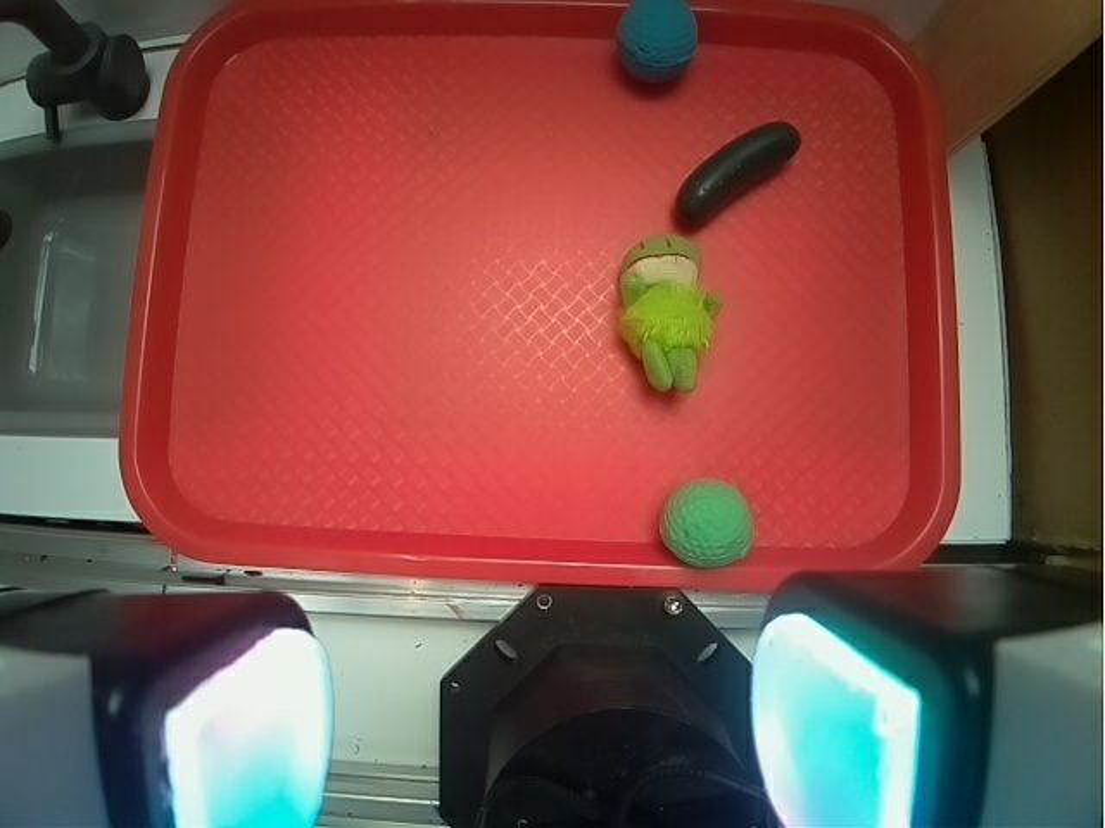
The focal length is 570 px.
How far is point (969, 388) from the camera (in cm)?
28.7
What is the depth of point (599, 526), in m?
0.282
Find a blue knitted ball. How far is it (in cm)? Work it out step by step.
Location: (658, 37)
Endpoints: (618, 41), (696, 41)
Size in the image = 696 - 618 = 78 px
Actual size ~ 3.9 cm
Depth = focal length * actual size / size in the image = 570 * 3.9 / 78 = 28.5 cm
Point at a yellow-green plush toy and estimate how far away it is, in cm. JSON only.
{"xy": [665, 321], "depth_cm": 25.3}
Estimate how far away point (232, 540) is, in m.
0.276
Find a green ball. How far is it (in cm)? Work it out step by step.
Location: (705, 520)
Endpoints: (662, 524), (753, 524)
Size in the image = 753 - 662 = 91 px
Actual size ~ 4.0 cm
Depth = focal length * actual size / size in the image = 570 * 4.0 / 91 = 25.1 cm
